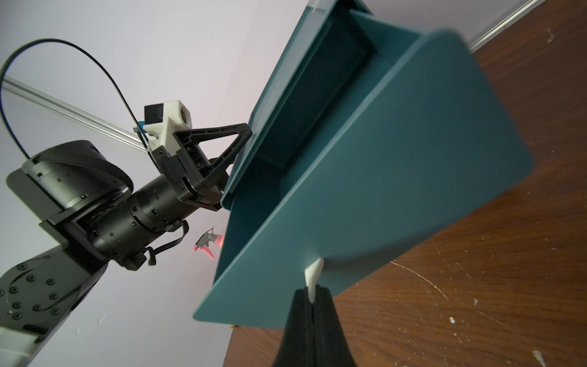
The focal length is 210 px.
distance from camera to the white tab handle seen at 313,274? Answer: It's about 9.9 centimetres away.
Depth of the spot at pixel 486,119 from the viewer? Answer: About 5.9 centimetres from the camera.
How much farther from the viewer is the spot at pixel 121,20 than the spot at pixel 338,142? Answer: Just about 35.5 centimetres.
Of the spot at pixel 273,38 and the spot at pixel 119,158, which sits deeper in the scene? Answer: Farther: the spot at pixel 119,158
